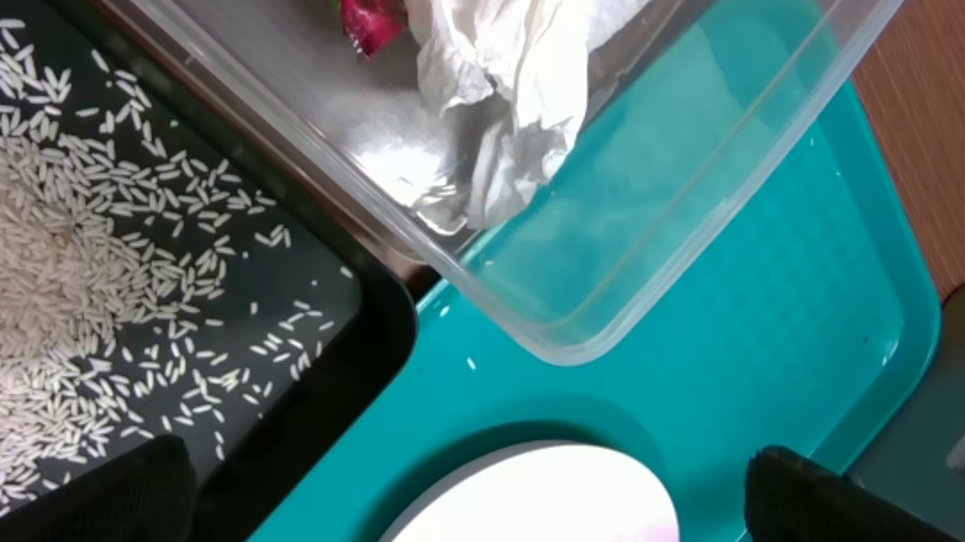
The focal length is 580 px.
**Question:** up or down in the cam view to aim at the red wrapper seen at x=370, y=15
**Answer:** Seen from the hand camera, aiming at the red wrapper seen at x=370, y=15 calls for a shift up.

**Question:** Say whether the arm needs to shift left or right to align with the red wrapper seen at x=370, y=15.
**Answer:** The red wrapper seen at x=370, y=15 is positioned to the gripper's left.

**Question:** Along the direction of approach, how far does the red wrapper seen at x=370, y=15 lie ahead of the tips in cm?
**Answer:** Projected onto the approach axis, the distance from the fingertips to the red wrapper seen at x=370, y=15 comes to 10.1 centimeters.

